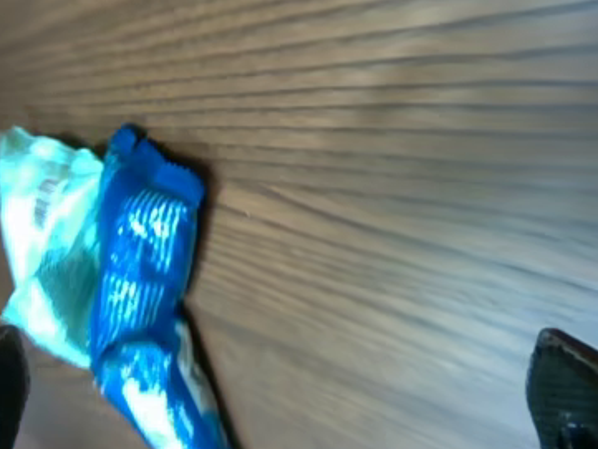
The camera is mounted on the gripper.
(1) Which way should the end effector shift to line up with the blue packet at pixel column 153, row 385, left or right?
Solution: Relative to the end effector, the blue packet at pixel column 153, row 385 falls on the left.
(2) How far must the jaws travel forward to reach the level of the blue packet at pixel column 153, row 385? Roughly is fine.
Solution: Only counting the approach direction, the blue packet at pixel column 153, row 385 is forward of the fingertip plane by 11 centimetres.
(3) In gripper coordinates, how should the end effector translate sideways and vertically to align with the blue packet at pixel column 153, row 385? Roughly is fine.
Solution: To line the gripper up with the blue packet at pixel column 153, row 385 in its own frame, it should move 6 centimetres left and 13 centimetres down.
